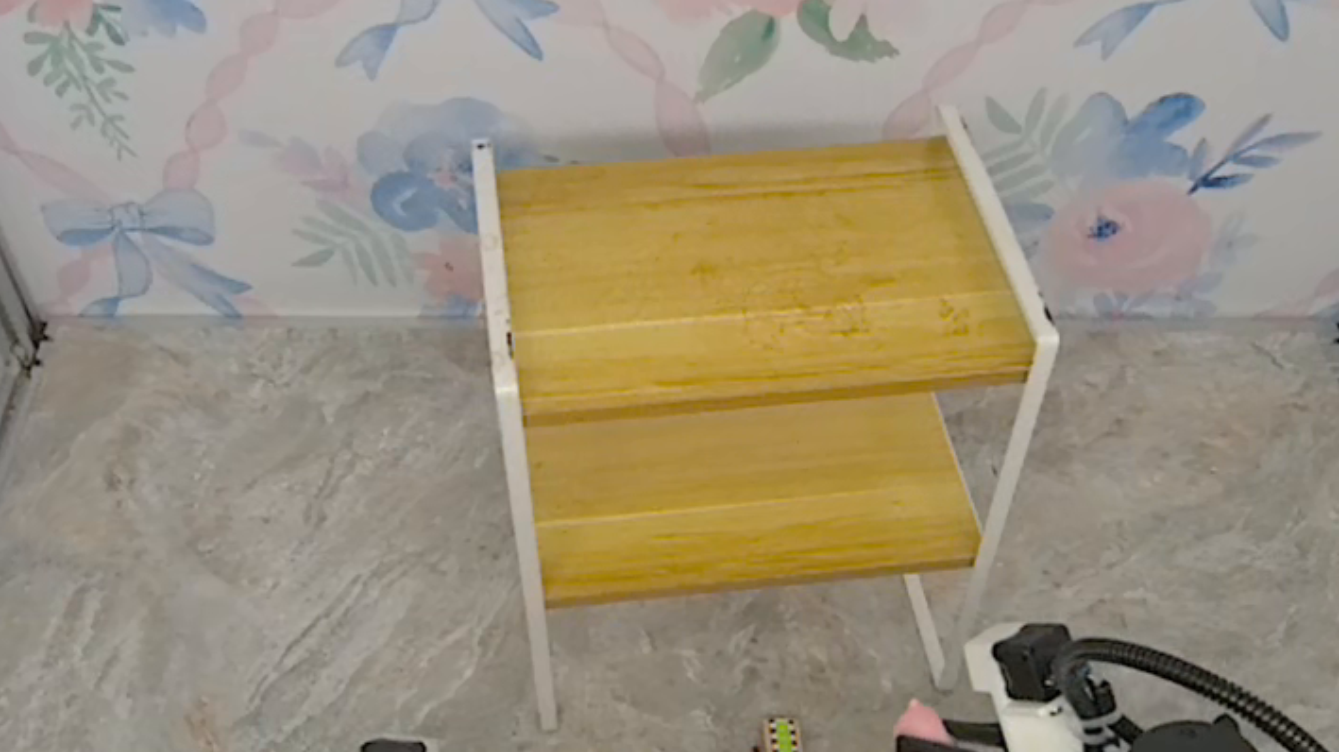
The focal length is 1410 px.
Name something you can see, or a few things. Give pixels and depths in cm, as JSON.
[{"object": "wooden two-tier shelf white frame", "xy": [703, 346], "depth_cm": 76.1}]
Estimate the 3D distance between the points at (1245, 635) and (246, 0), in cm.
86.5
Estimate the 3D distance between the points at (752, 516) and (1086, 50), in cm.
45.7
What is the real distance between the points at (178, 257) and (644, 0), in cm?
46.3
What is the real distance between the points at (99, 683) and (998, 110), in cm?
80.0
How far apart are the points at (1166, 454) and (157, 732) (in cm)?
80.8
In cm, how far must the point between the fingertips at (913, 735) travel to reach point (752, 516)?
17.9
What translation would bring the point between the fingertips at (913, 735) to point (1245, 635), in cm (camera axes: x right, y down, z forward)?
29.4, -3.0, 23.6
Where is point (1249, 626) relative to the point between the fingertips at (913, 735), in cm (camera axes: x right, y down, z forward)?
29.8, -3.6, 23.8
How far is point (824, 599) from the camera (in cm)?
105.7
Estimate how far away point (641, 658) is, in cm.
102.1
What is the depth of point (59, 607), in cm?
105.2
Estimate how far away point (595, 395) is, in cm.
73.8
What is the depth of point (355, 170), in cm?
114.3
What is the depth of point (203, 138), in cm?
112.0
